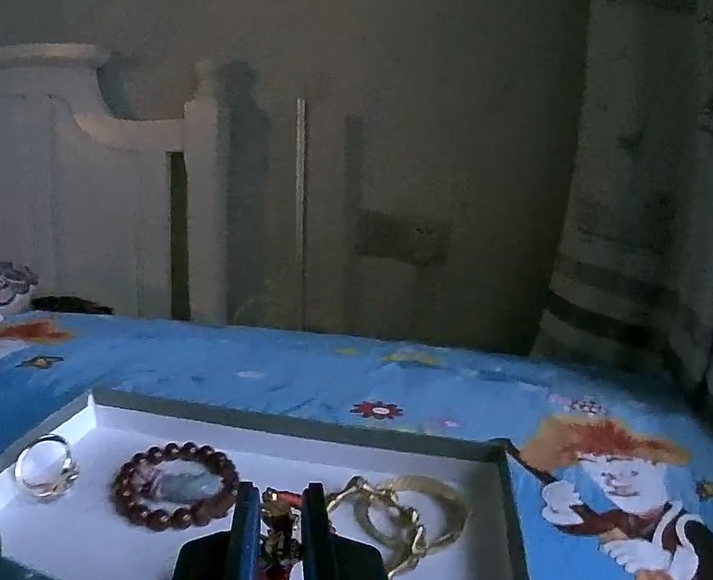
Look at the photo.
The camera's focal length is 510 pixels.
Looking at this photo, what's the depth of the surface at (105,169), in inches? 40.3 in from the camera.
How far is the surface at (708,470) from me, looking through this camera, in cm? Approximately 34.6 cm.
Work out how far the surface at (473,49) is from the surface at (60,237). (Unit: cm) About 99.4 cm.
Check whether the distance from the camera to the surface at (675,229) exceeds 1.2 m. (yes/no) no
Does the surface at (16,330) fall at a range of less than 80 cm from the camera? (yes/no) yes
